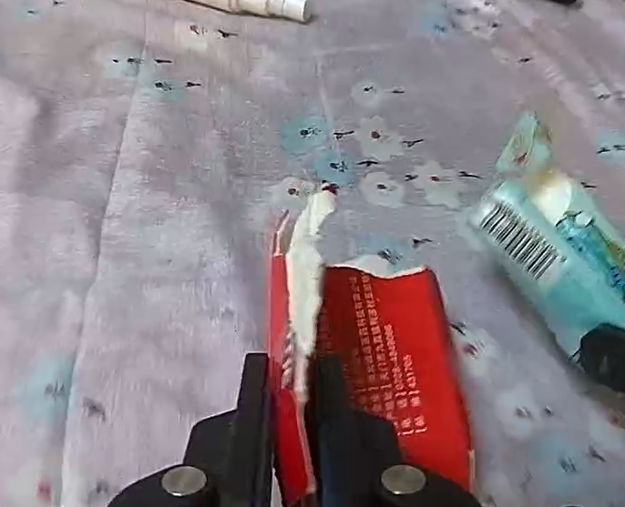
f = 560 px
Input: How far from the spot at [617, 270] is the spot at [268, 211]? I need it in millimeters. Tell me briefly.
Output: Between the spot at [268, 211] and the spot at [617, 270], the distance is 122 millimeters.
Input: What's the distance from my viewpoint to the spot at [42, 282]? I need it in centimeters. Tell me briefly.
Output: The spot at [42, 282] has a depth from the camera of 16.5 centimeters.
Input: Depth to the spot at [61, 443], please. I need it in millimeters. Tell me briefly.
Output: Relative to the camera, the spot at [61, 443] sits at a depth of 134 millimeters.
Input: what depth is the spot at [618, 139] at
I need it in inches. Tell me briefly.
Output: The distance from the camera to the spot at [618, 139] is 10.7 inches.
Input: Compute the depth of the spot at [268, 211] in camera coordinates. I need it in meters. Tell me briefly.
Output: From the lens, the spot at [268, 211] is about 0.200 meters away.
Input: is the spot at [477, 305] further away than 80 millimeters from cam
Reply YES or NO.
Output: YES
